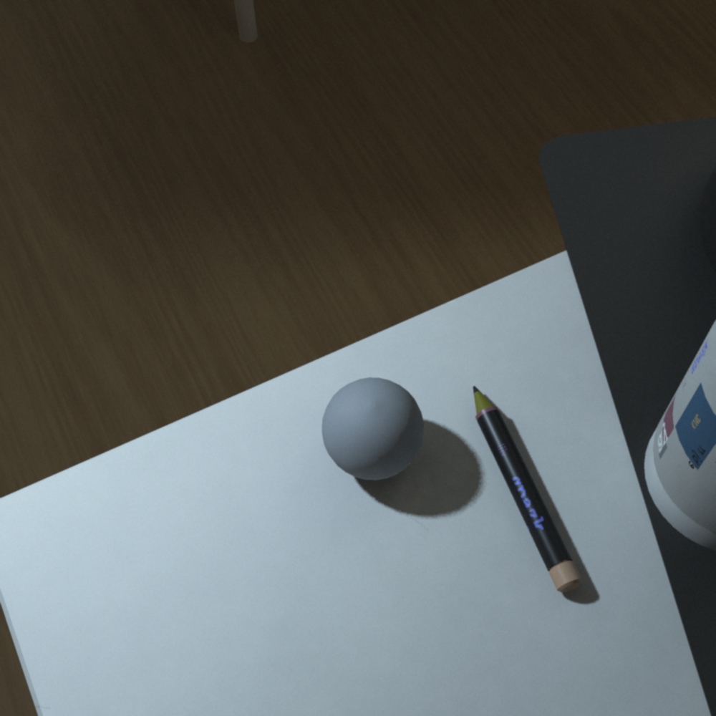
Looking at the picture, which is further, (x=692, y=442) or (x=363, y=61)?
(x=363, y=61)

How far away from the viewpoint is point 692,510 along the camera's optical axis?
37.8 centimetres

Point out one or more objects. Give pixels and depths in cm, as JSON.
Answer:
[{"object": "ball", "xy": [372, 428], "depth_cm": 37.9}]

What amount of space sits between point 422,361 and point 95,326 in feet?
3.17

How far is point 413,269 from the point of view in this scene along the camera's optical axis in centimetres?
136.7

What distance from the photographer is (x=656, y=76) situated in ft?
5.05

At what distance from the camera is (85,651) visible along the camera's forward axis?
1.236 ft

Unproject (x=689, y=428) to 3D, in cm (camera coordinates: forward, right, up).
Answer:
(35.4, 11.4, -2.4)

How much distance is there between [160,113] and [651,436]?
4.052ft

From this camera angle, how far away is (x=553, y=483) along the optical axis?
0.41 m

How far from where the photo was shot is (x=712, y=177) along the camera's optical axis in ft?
1.49

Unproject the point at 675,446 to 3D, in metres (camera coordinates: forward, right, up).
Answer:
(0.368, 0.114, -0.032)

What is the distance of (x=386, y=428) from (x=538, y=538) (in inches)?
2.83

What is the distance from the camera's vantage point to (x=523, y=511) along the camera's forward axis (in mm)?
394

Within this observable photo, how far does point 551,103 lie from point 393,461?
48.57 inches

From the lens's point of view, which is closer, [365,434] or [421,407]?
[365,434]

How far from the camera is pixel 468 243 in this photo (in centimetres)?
138.8

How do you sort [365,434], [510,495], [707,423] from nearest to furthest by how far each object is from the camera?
1. [707,423]
2. [365,434]
3. [510,495]
